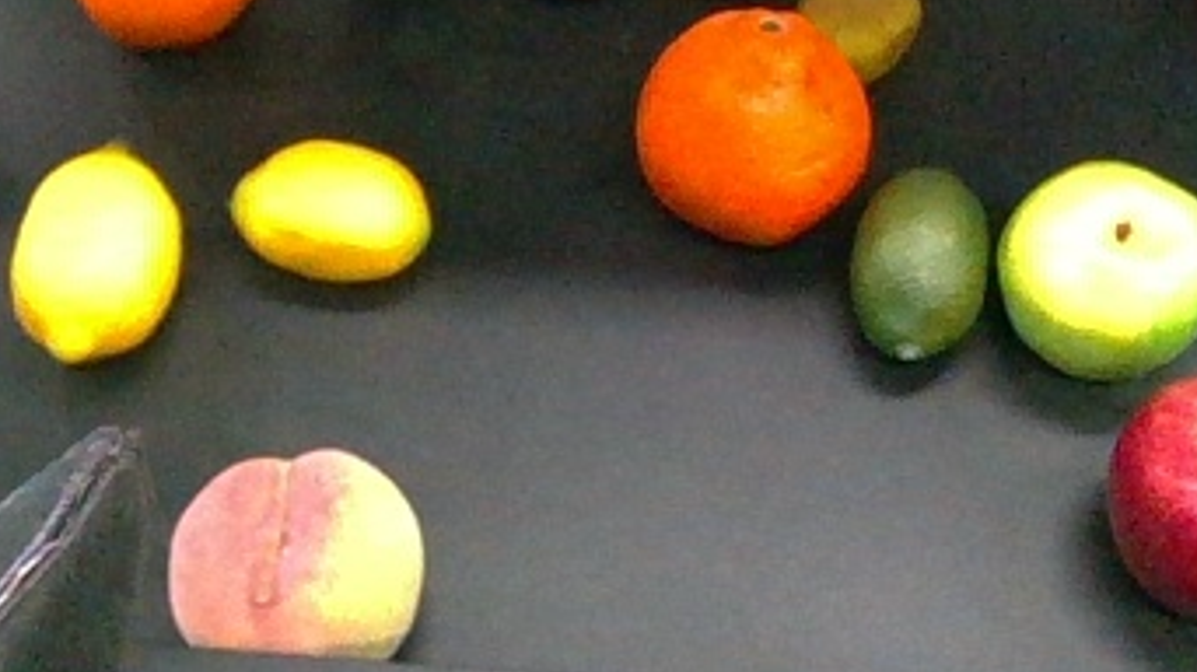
Prompt: If this photo were flipped vertically, which side would the peach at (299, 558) be on, left or right?
Response: left

Prompt: Which direction, left or right as seen by the camera, moves the peach horizontally farther from the lemon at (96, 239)?
Response: right

Prompt: Using top-left origin pixel coordinates, which of the lemon or the peach has the minimum vertical coordinate?
Response: the lemon

Prompt: In pixel coordinates with the origin at the top-left and y increasing downward, which has the smaller y value: the peach or the lemon?
Response: the lemon

